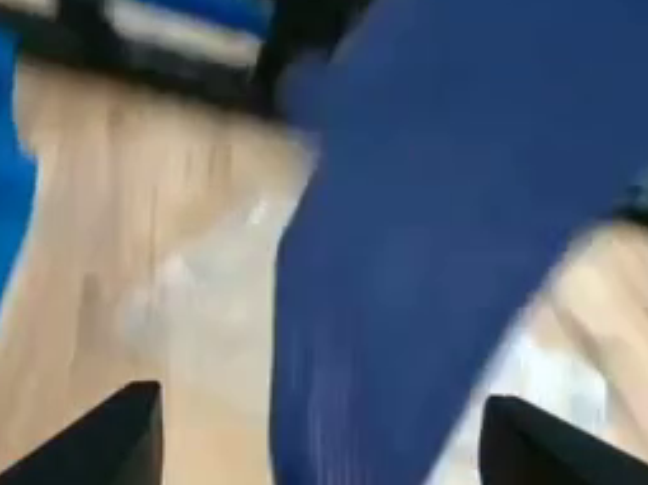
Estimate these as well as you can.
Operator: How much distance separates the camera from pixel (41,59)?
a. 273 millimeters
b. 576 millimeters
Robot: b
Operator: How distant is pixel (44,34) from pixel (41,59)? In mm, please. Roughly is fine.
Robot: 20 millimeters.
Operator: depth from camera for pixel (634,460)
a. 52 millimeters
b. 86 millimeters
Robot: b
